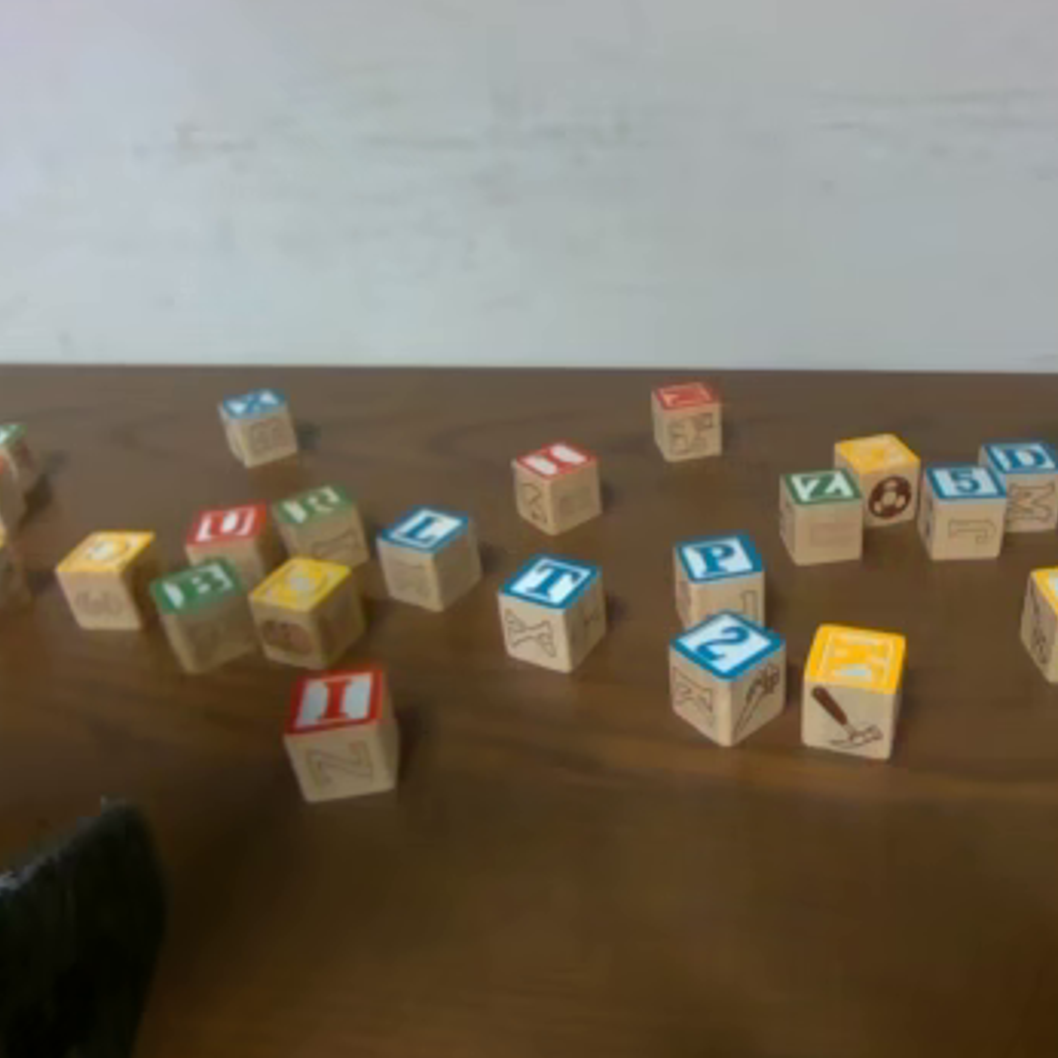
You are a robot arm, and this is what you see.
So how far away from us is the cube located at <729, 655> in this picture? 33.4 centimeters
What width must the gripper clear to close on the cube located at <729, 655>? 3.9 centimeters
